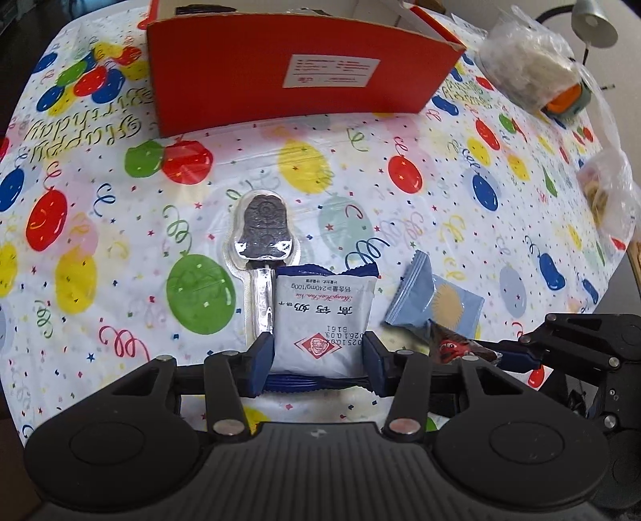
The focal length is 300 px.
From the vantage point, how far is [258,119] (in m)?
0.23

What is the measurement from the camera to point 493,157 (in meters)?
0.32

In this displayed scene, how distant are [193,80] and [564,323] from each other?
0.29 meters

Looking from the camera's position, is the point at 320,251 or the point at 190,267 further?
the point at 320,251

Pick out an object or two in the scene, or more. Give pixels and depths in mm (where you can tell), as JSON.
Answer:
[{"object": "balloon-print tablecloth", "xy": [400, 132], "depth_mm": 280}, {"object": "white milk-tablet packet", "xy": [323, 316], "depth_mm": 155}, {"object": "clear-wrapped chocolate lollipop", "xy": [264, 229]}]

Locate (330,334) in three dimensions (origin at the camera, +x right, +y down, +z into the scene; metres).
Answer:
(0.007, 0.035, 0.151)

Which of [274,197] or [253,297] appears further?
[274,197]

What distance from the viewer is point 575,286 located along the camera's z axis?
0.29 meters

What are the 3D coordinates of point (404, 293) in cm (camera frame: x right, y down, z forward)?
(6.2, 1.8, 20.5)

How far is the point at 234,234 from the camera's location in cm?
19.8

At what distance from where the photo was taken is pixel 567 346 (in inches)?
4.85

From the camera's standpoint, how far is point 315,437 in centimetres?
5.8

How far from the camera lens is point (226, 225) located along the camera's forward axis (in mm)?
198

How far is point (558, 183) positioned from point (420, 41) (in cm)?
37.6

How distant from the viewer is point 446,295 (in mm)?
205

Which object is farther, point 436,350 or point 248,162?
point 248,162

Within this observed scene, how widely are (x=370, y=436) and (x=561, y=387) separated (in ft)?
0.49

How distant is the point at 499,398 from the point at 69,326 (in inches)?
8.89
